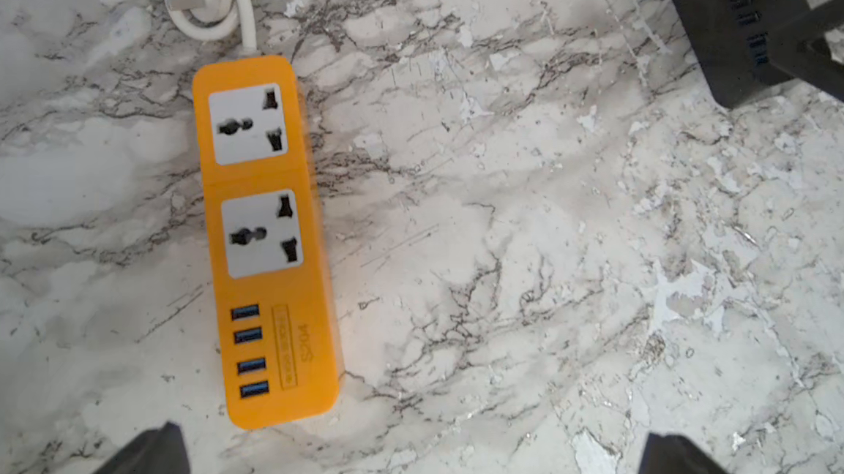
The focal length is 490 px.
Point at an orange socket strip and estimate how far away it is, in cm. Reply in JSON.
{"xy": [279, 331], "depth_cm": 21.7}
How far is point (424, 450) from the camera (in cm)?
24.3
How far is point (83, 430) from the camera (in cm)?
23.7
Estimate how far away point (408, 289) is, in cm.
25.8
